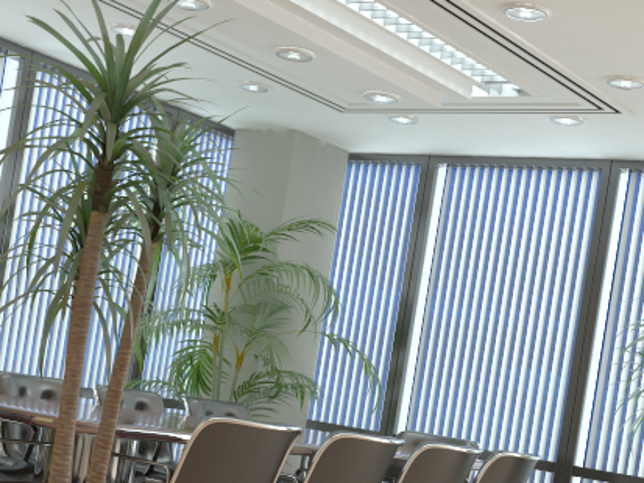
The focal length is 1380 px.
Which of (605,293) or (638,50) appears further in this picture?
(605,293)

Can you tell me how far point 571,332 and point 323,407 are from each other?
2.24 meters

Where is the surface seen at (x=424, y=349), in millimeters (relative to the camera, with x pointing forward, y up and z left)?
(11169, -878, -822)

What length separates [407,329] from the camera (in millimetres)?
11112

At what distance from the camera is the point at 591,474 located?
10.1 meters

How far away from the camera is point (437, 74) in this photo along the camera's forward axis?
834 cm

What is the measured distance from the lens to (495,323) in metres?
10.9

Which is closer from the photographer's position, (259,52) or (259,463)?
(259,463)

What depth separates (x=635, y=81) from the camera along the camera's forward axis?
8063 mm

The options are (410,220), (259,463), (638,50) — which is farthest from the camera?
(410,220)

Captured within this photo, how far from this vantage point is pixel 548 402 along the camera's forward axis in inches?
413

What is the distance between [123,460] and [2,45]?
3844 millimetres

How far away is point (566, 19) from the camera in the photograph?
23.4ft

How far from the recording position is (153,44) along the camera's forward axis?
29.0ft

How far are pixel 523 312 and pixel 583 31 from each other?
3782 millimetres

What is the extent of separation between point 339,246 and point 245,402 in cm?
174

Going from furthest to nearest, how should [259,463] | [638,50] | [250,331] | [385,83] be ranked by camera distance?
[250,331] → [385,83] → [638,50] → [259,463]

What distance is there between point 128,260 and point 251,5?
3993 millimetres

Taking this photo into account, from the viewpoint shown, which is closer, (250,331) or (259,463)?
(259,463)

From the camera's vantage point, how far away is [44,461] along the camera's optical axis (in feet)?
21.1

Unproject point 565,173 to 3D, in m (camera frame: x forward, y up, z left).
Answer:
(10.74, 0.50, -1.82)

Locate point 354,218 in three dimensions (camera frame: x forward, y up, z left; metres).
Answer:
(11.69, 0.18, -0.27)

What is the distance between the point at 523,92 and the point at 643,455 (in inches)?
115
